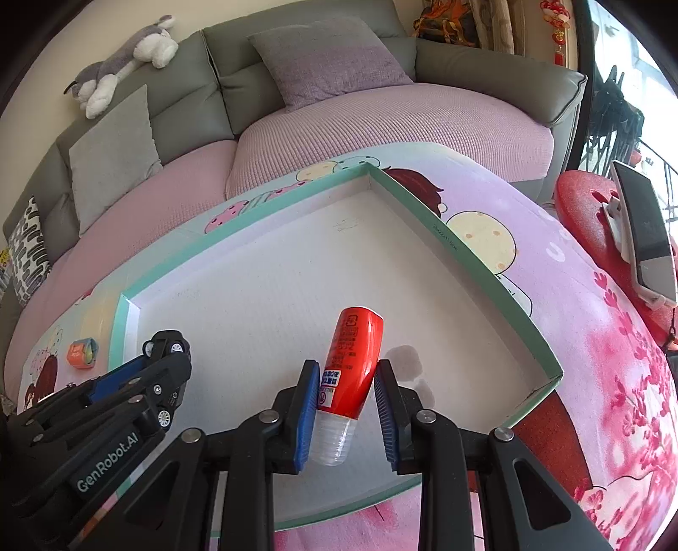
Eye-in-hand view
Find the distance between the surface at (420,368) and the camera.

6in

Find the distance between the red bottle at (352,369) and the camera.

4in

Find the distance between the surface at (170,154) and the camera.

24in

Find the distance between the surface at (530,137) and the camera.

16in

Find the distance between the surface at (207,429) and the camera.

6in

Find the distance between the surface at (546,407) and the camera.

4in

